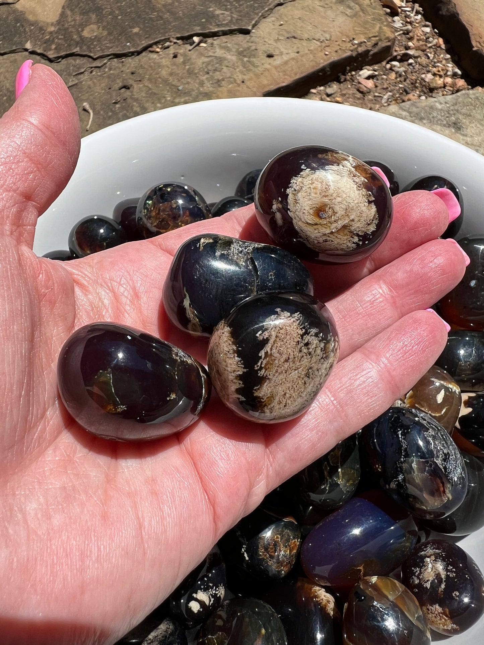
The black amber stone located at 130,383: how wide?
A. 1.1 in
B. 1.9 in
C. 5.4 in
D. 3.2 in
A.

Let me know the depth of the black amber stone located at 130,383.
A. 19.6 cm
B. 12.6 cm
A.

